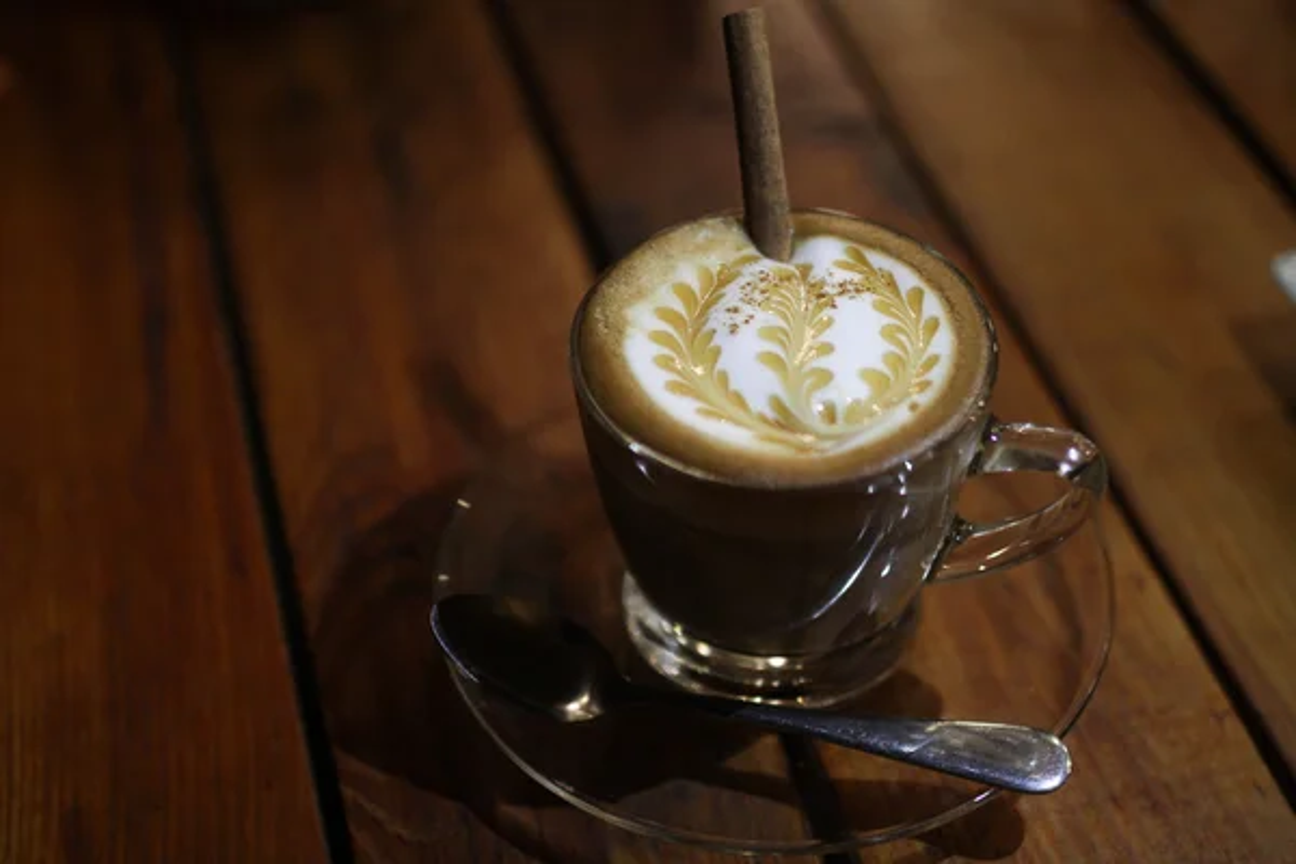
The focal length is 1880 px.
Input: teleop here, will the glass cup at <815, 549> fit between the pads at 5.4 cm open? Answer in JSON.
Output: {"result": false}
